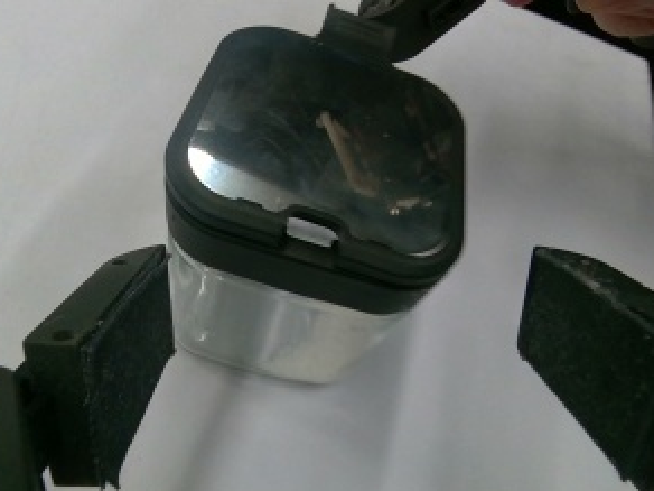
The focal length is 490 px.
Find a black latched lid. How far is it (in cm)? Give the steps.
Location: (316, 149)
Edges: (178, 127), (461, 214)
Size in pixels = sqrt((461 - 178)**2 + (214 - 127)**2) = 296 px
Real size ~ 7.4 cm
Distance = focal length * real size / size in pixels = 490 * 7.4 / 296 = 12.2 cm
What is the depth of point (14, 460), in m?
0.054
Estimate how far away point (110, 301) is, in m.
0.080
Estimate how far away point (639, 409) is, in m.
0.073
